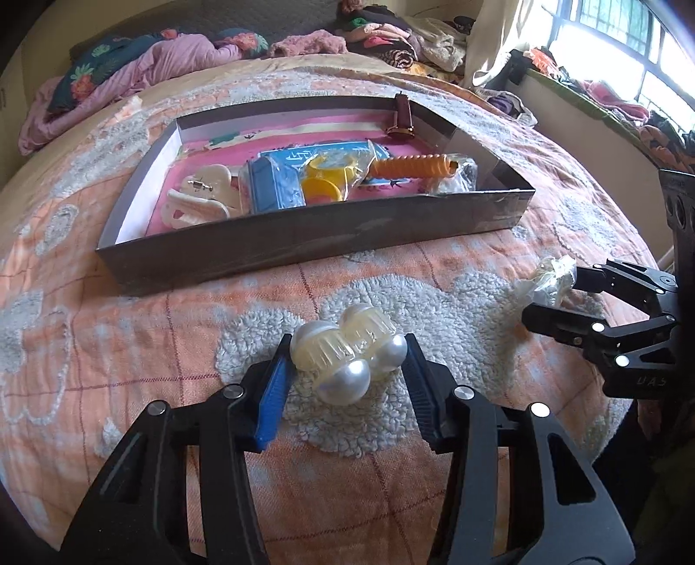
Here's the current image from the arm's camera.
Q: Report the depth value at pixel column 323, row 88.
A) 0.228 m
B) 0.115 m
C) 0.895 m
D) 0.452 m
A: D
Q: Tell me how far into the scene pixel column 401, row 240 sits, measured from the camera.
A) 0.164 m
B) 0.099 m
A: A
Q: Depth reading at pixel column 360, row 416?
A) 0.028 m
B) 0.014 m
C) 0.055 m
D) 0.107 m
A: D
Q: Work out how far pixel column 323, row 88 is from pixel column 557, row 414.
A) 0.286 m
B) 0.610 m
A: B
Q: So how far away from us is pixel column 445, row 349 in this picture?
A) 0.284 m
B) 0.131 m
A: B
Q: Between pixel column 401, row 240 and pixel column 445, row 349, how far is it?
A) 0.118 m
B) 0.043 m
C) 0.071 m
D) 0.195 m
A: C
